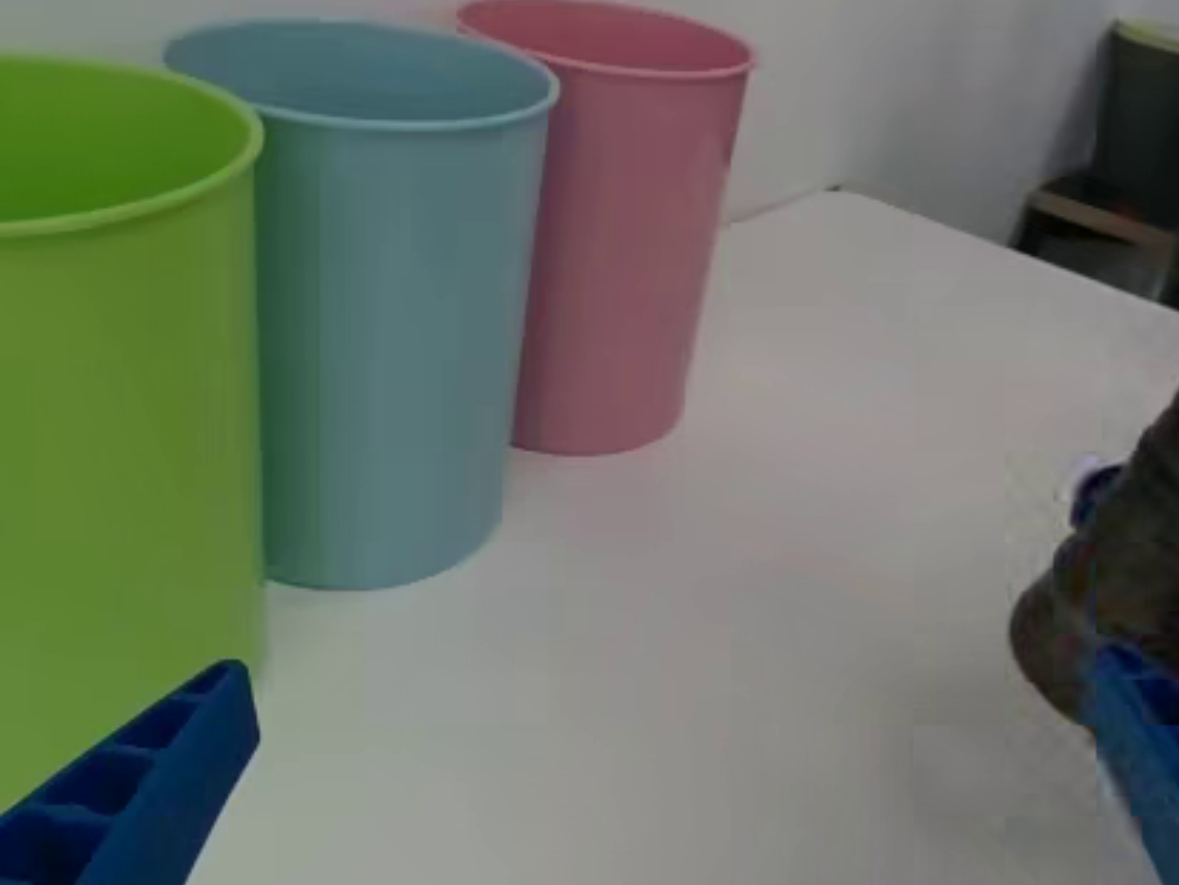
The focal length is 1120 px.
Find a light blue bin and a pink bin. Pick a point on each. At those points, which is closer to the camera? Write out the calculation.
Light blue bin: pixel (398, 218), depth: about 39.7 cm
Pink bin: pixel (640, 147), depth: about 51.5 cm
Compare the depths: 39.7 < 51.5
Closer: light blue bin
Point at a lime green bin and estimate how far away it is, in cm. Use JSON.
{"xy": [129, 463], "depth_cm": 31.2}
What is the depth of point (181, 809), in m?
0.125
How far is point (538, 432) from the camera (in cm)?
58.6
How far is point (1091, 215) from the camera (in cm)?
141.1
